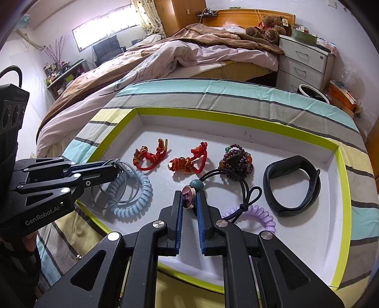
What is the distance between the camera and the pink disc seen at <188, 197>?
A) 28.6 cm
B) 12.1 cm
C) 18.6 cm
B
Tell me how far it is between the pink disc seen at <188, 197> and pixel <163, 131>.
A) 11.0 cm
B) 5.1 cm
A
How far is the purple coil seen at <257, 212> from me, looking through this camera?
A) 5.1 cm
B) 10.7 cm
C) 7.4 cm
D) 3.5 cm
B
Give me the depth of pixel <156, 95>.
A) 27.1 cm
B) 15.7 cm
A
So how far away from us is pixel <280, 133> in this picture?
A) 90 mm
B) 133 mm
B
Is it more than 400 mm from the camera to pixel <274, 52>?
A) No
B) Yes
B
